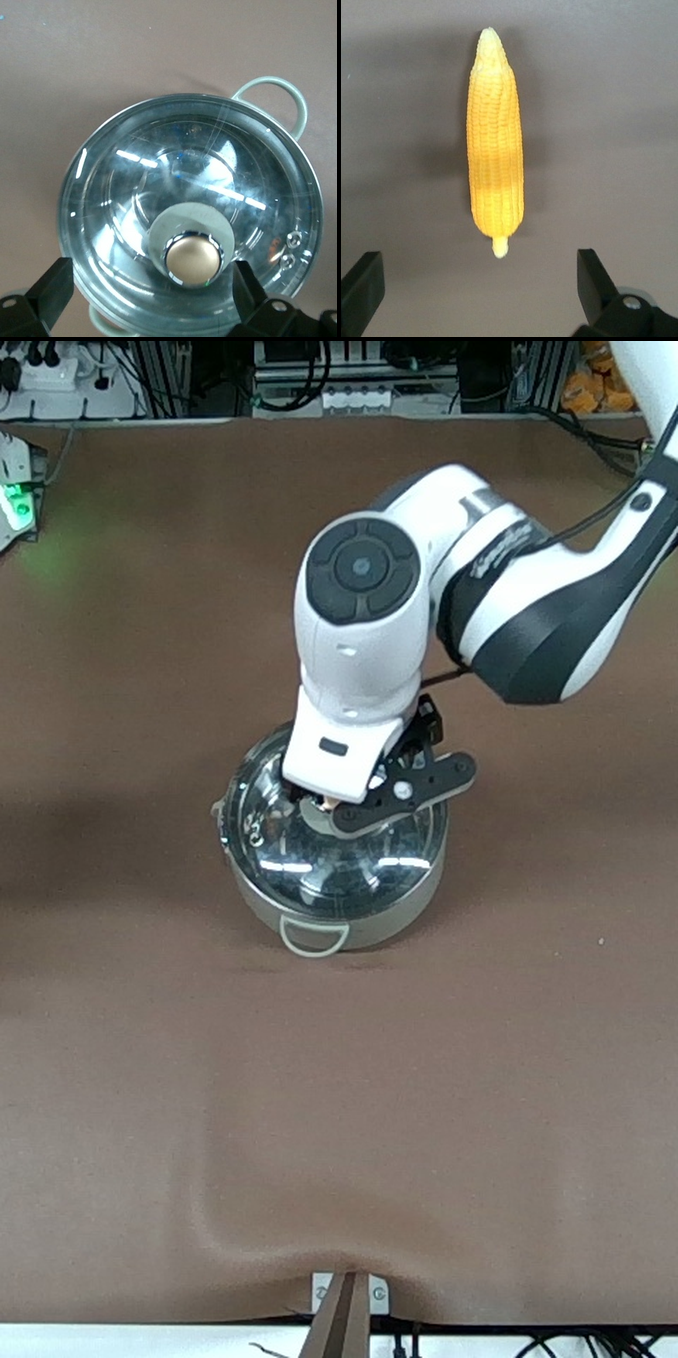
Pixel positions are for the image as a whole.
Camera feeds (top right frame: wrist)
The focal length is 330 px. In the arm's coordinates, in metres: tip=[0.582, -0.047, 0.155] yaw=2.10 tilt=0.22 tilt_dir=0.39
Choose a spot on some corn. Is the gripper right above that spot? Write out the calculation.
Corn: pixel (496, 158)
Going straight down, the gripper lands at: (492, 157)
Gap right in the image ≈ 0.003 m
Gap up in the image ≈ -0.001 m
Image right, in the arm's axes = (cos(yaw), sin(yaw)) = (cos(2.10), sin(2.10)) = (-0.505, 0.863)
Image up, in the arm's axes = (-sin(yaw), cos(yaw)) = (-0.863, -0.505)
Move = gap right × image right + gap up × image up = 0.003 × (-0.505, 0.863) + (-0.001) × (-0.863, -0.505) = (-0.001, 0.003) m
Target = tip + move = (0.582, -0.047) + (-0.001, 0.003) = (0.581, -0.044) m
Distance to move = √((-0.001)² + 0.003²) = 0.003 m
Lined up (within 0.02 m)? 0.003 < 0.02, so yes
